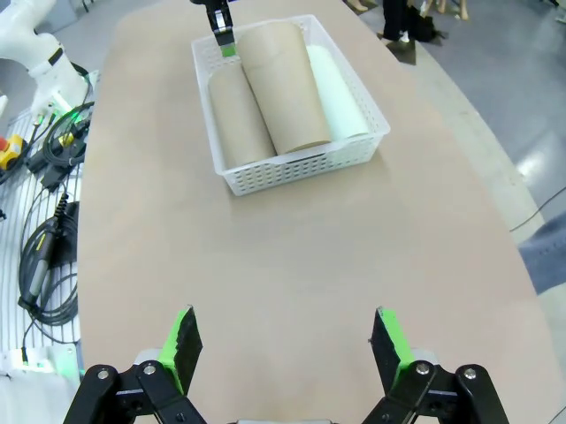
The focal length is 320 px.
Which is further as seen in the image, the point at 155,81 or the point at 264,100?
the point at 155,81

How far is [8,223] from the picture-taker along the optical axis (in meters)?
0.605

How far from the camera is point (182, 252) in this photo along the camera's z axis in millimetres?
387

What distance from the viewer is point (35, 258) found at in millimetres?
502

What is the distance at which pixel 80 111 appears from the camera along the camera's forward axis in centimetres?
71.7

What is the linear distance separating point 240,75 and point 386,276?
0.309 meters

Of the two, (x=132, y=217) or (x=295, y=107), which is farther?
(x=132, y=217)

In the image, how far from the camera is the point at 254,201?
1.349 ft

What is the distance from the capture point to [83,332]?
34.6 centimetres

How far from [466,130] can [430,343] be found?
1.587 m

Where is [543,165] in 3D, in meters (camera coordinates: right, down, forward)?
(1.495, -0.336, 1.397)

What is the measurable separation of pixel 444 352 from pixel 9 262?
871 mm

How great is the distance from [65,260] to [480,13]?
3.500 meters

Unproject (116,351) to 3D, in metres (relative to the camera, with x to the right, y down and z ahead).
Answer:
(-0.205, 0.156, 0.335)

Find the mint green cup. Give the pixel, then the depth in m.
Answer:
[340,93], 0.394 m

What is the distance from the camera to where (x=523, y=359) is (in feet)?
0.962

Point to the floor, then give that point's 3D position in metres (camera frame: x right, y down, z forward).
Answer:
(495,75), at (1.486, -1.043, 1.734)

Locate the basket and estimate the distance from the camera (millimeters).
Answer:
(301,169), 392 millimeters

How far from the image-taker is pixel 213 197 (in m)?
0.418

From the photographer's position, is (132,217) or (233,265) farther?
(132,217)
